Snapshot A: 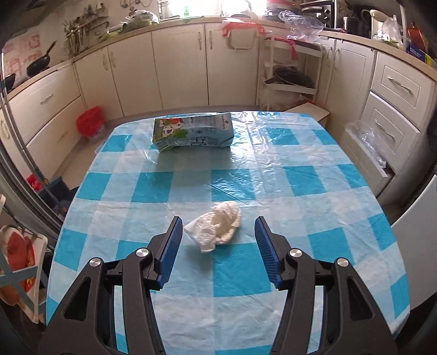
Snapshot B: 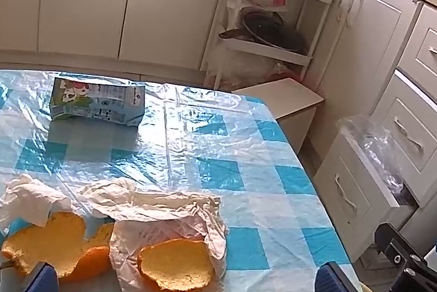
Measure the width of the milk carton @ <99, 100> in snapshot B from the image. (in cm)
~5.6 cm
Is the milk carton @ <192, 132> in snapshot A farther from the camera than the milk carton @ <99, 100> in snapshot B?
nope
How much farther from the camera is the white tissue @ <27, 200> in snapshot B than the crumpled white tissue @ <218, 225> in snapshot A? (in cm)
10.1 cm
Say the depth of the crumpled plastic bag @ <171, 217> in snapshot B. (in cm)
~31.5 cm
